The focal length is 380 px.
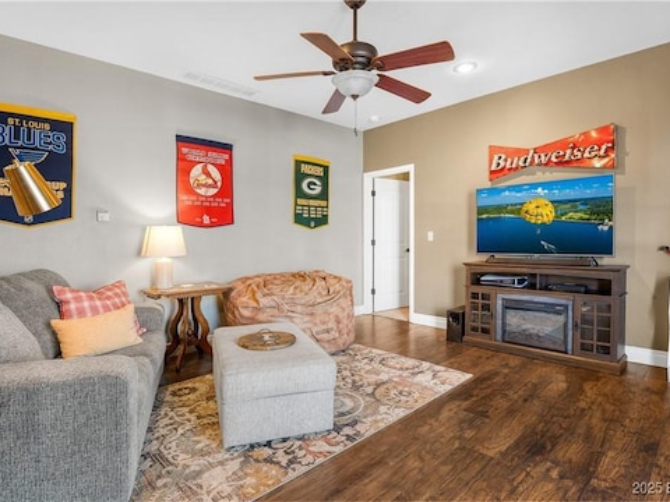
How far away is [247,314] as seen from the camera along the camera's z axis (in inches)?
137

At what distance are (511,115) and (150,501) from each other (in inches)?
168

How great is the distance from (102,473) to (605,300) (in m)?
3.50

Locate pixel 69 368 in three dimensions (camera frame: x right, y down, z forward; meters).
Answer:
(-0.99, 0.44, 1.47)

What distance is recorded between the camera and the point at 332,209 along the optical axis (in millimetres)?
5109

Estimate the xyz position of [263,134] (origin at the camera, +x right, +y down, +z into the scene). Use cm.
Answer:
(-82, -135, 442)

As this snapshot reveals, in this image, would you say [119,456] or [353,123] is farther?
[353,123]

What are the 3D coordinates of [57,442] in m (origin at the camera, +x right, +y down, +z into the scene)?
(-0.96, 0.67, 1.37)

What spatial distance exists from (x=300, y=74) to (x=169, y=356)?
265 cm

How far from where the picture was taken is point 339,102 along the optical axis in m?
3.02

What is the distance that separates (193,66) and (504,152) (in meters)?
3.16

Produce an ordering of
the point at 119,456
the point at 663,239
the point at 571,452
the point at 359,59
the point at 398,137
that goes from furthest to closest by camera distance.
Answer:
the point at 398,137 > the point at 663,239 > the point at 359,59 > the point at 571,452 > the point at 119,456

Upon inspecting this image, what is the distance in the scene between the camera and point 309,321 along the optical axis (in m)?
3.56

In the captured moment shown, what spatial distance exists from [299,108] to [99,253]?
8.57ft

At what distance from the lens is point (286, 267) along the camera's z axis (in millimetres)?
4667

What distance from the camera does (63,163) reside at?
322 cm

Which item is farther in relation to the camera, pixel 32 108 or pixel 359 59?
pixel 32 108

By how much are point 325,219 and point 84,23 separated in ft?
9.95

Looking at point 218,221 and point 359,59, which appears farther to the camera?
point 218,221

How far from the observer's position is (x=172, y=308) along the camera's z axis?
380cm

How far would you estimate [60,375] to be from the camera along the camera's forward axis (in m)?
1.41

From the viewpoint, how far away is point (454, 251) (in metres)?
4.46

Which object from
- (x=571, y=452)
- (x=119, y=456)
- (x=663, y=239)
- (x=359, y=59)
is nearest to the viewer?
(x=119, y=456)
